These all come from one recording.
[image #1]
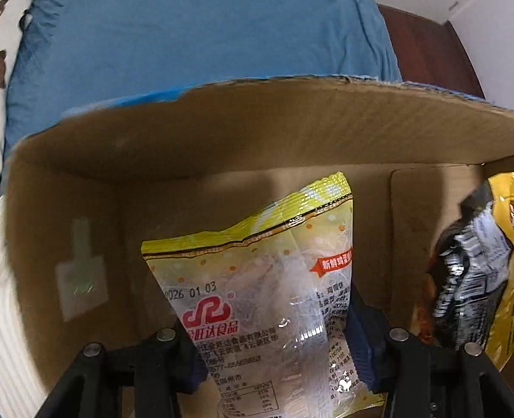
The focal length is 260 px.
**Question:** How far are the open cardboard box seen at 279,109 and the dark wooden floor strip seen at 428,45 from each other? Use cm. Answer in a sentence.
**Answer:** Taking depth into account, the open cardboard box seen at 279,109 and the dark wooden floor strip seen at 428,45 are 190.6 cm apart.

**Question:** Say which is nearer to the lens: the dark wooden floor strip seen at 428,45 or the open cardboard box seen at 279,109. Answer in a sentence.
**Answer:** Comparing the dark wooden floor strip seen at 428,45 and the open cardboard box seen at 279,109, the smaller distance from the camera belongs to the open cardboard box.

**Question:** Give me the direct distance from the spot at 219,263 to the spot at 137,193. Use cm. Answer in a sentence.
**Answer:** From the spot at 219,263 to the spot at 137,193 it is 12.3 cm.

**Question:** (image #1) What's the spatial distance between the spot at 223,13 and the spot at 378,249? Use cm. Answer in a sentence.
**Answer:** The spot at 223,13 and the spot at 378,249 are 73.0 cm apart.

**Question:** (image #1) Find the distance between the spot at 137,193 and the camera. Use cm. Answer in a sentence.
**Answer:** Measured from the camera, the spot at 137,193 is 17.6 cm away.

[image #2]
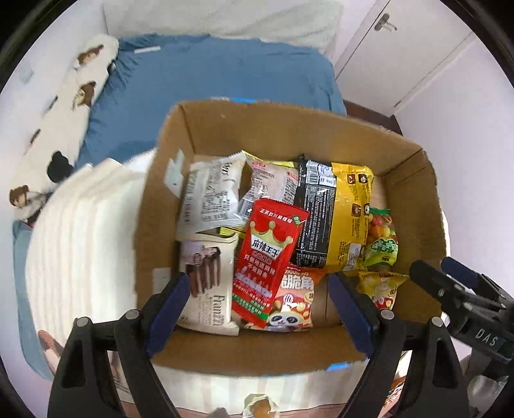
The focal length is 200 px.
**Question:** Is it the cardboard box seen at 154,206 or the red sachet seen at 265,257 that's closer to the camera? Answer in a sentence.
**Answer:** The nearer to the camera, of the cardboard box seen at 154,206 and the red sachet seen at 265,257, is the cardboard box.

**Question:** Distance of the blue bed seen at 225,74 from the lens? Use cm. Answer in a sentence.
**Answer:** From the viewpoint of this photo, the blue bed seen at 225,74 is 74.7 cm away.

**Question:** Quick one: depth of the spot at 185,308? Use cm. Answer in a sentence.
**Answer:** In this image, the depth of the spot at 185,308 is roughly 19.4 cm.

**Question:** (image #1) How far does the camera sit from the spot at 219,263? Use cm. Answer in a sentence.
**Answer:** The depth at the spot at 219,263 is 8.3 cm.

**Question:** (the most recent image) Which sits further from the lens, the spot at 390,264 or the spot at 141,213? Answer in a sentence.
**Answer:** Of the spot at 141,213 and the spot at 390,264, the more remote from the camera is the spot at 390,264.

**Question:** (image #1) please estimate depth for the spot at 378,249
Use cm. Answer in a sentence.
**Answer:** The spot at 378,249 lies at roughly 17.2 cm from the camera.

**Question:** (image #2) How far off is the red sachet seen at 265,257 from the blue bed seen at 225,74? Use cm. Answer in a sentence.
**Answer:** A straight line from the blue bed seen at 225,74 to the red sachet seen at 265,257 would be 93.1 cm long.

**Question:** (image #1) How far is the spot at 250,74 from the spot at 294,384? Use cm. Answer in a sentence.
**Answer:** The Euclidean distance from the spot at 250,74 to the spot at 294,384 measures 62.0 cm.

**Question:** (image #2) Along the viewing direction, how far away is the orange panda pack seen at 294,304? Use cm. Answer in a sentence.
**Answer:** In camera coordinates, the orange panda pack seen at 294,304 has a depth of 19.8 cm.

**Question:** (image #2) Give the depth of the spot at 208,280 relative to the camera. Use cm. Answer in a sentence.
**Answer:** The camera is separated from the spot at 208,280 by 20.5 cm.

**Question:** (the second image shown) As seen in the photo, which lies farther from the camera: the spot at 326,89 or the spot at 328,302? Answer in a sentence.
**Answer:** Between the spot at 328,302 and the spot at 326,89, the one that lies farther from the camera is the spot at 326,89.

